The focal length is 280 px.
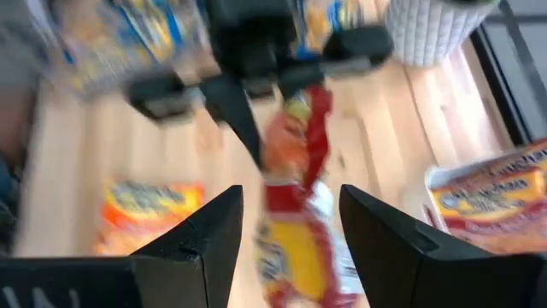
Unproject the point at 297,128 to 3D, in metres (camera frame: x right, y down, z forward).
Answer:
(0.013, -0.013, 0.146)

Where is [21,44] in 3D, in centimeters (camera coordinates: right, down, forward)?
(-39.9, -17.2, 43.9)

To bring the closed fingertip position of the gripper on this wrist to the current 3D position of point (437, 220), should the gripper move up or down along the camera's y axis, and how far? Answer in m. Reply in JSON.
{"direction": "down", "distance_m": 0.059}

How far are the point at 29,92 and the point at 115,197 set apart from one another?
242 millimetres

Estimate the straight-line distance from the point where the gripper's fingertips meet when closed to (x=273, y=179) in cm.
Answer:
4.5

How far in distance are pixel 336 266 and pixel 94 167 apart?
0.383m

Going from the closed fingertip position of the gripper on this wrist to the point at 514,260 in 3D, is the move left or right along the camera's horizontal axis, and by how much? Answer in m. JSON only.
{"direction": "right", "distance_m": 0.024}

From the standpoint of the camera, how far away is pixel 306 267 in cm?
14.4

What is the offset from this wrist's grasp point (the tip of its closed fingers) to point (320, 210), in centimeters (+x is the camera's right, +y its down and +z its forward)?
(1.5, 1.2, 3.8)

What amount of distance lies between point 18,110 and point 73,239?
22.0 centimetres

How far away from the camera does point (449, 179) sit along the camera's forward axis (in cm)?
36.8

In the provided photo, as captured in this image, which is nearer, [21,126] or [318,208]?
[318,208]

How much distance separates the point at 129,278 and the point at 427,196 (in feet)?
1.165

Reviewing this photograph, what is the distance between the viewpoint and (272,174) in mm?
153

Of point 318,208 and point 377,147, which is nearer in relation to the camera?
point 318,208

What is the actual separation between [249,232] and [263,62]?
25.3 cm

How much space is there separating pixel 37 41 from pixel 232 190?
0.522 m

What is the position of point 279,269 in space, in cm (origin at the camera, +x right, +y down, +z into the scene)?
(0.4, 6.3, 15.0)

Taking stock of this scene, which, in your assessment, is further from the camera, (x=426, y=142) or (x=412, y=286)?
(x=426, y=142)

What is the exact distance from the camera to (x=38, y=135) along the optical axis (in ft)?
1.325

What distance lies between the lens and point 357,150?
1.377ft

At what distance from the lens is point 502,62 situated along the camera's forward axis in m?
0.464

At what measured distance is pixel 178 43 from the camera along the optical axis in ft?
1.356

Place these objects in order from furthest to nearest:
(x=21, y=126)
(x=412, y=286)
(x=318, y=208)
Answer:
(x=21, y=126)
(x=318, y=208)
(x=412, y=286)

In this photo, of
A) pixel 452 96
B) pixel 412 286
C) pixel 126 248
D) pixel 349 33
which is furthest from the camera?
pixel 452 96

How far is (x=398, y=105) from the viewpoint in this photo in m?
0.446

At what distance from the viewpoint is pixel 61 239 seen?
1.183 feet
